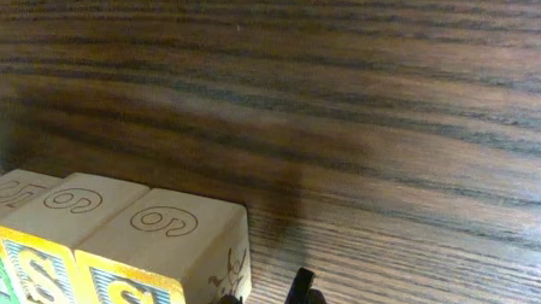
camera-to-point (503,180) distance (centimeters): 7.9
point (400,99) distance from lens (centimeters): 8.0
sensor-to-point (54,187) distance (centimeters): 11.4
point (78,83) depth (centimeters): 10.9
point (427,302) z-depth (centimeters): 9.5
